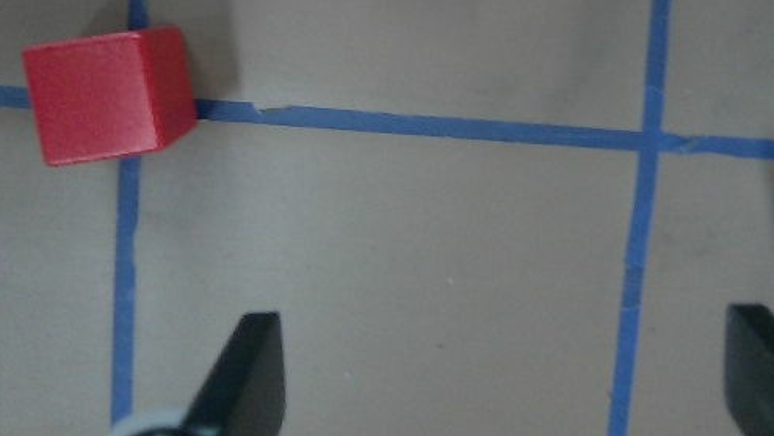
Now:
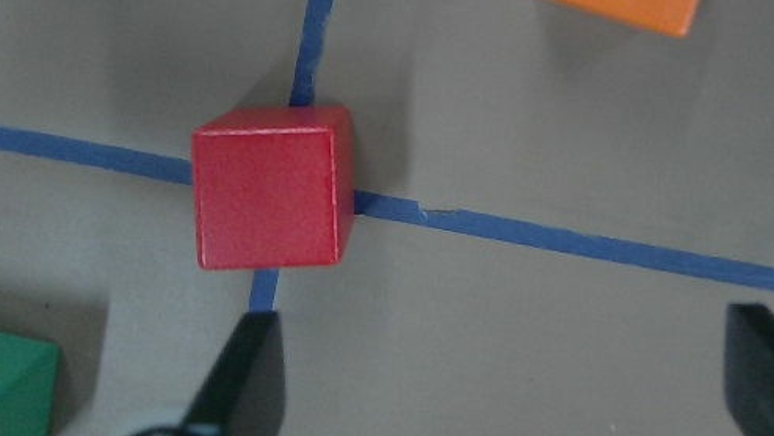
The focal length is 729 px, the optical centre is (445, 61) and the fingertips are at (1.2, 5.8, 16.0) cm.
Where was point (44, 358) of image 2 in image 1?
out of view
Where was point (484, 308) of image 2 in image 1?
[323, 189]
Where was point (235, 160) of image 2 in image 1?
[63, 70]
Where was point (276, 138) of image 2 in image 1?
[95, 48]
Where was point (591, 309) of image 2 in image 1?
[416, 180]
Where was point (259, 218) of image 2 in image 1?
[89, 119]
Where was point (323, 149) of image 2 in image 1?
[137, 52]
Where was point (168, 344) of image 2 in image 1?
[51, 252]
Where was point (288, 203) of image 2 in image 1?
[113, 102]
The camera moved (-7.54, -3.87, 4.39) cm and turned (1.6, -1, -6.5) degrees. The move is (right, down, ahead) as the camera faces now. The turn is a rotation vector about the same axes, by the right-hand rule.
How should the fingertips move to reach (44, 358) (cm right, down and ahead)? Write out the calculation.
Match in image 1: out of view, so can't triangulate
Estimated depth: about 28.9 cm
Right of the camera = (x - centre x) * depth / focal length = (44 - 445) * 28.9 / 729 = -15.9 cm
Down from the camera = (y - centre y) * depth / focal length = (358 - 61) * 28.9 / 729 = 11.8 cm
Offset = (right, down, depth) - fingertips = (-15.9, 11.8, 28.9) - (1.2, 5.8, 16.0) = (-17.1, 6.0, 12.9) cm
Between the fingers? no
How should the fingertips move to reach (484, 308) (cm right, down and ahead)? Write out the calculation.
Match in image 1: (323, 189)
Lens distortion: small
With the camera's turn undone = (323, 189) rotated by (-1.6, 1, 6.5) degrees = (321, 196)
Disparity in x = 321 - 484 = -163 px
Pixels from centre = 321 - 445 = -124 px
Depth = (focal length * move right - pixels from centre * move ahead) / disparity = (729 * (-7.54) - (-124) * 4.39) / (-163) = (-5496.66 - (-544.36)) / (-163) = -4952.3 / (-163) = 30.4 cm
Right of the camera = (x - centre x) * depth / focal length = (484 - 445) * 30.4 / 729 = 1.6 cm
Down from the camera = (y - centre y) * depth / focal length = (308 - 61) * 30.4 / 729 = 10.3 cm
Offset = (right, down, depth) - fingertips = (1.6, 10.3, 30.4) - (1.2, 5.8, 16.0) = (0.4, 4.5, 14.4) cm
Between the fingers? no
